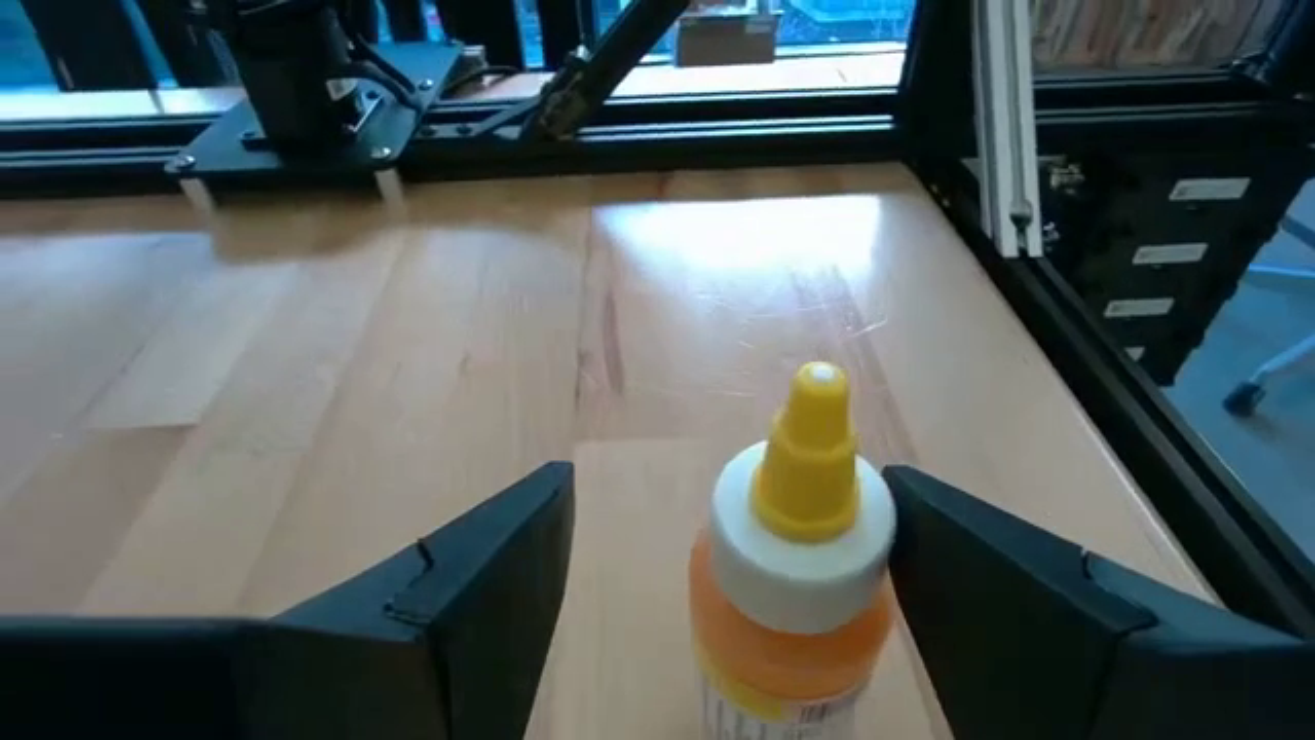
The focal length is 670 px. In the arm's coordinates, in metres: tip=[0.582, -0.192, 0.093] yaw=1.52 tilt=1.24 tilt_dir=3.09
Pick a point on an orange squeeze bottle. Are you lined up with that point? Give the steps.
Orange squeeze bottle: at (800, 556)
Going straight down, the gripper lands at: (725, 492)
Offset right in the image ≈ 0.009 m
Offset up in the image ≈ -0.018 m
Image right, in the arm's axes = (cos(yaw), sin(yaw)) = (cos(1.52), sin(1.52)) = (0.051, 0.999)
Image up, in the arm's axes = (-sin(yaw), cos(yaw)) = (-0.999, 0.051)
Move = offset right × image right + offset up × image up = 0.009 × (0.051, 0.999) + (-0.018) × (-0.999, 0.051) = (0.018, 0.008) m
New position = tip + move = (0.582, -0.192) + (0.018, 0.008) = (0.600, -0.184) m
Distance to move = √(0.018² + 0.008²) = 0.01970 m
Lined up (within 0.02 m)? 0.01970 < 0.02, so yes
